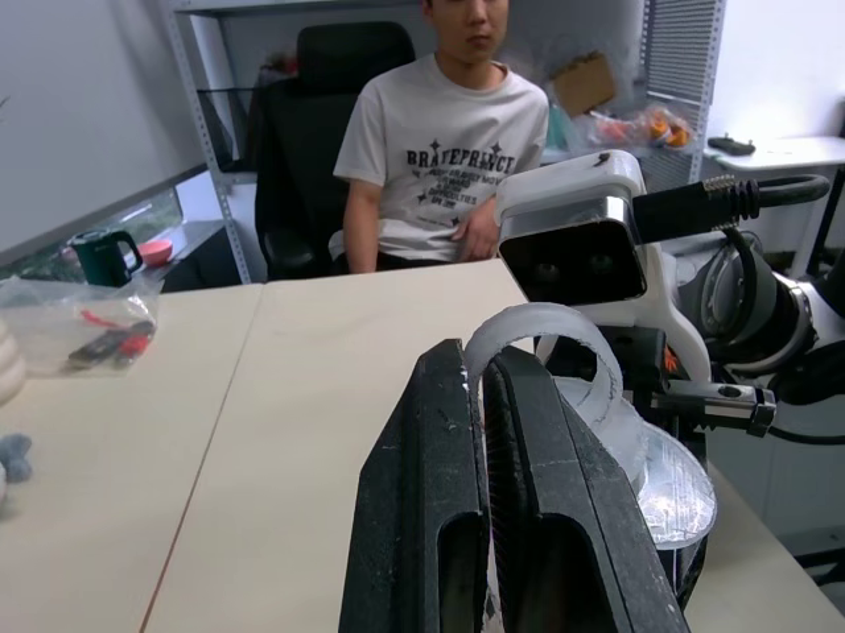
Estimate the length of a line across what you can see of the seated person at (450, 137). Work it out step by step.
Physical size ≈ 45.9 cm
Opposite edges: (343, 137), (545, 137)
Apparent size = 545 - 343 = 202 px
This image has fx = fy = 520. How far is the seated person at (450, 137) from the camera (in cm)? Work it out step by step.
Depth = focal length × physical size / apparent size = 520 × 45.9 / 202 = 118.2 cm
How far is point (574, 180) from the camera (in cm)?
15.3
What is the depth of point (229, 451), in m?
0.414
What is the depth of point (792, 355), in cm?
29.8
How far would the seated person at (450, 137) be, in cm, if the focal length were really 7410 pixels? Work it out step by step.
Depth = focal length × physical size / apparent size = 7410 × 45.9 / 202 = 1683.8 cm
